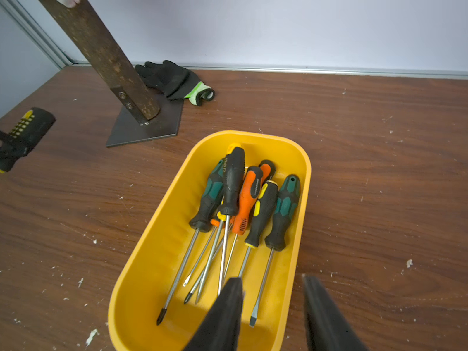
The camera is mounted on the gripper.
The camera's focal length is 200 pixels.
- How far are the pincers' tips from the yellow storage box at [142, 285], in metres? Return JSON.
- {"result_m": 0.188}
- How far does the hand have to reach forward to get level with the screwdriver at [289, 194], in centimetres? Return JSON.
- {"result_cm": 16.6}
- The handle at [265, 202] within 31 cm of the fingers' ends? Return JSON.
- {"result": true}
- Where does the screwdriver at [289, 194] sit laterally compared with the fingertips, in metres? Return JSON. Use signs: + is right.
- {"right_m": 0.033}
